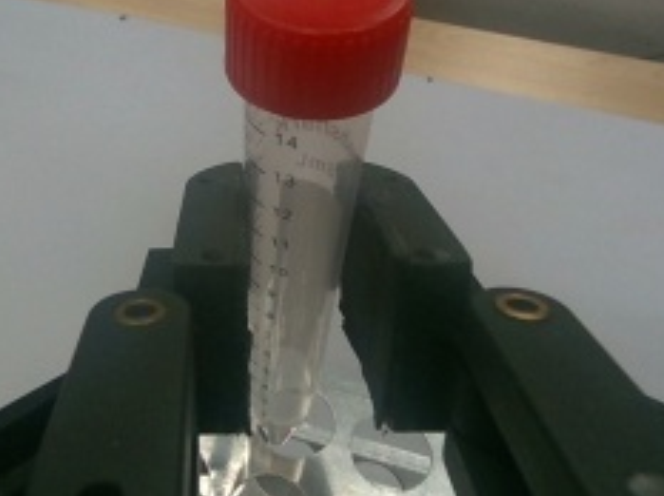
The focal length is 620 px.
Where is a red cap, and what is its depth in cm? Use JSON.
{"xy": [320, 4], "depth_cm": 6.1}
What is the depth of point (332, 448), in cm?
20.9
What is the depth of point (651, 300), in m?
0.261
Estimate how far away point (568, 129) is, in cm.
33.5
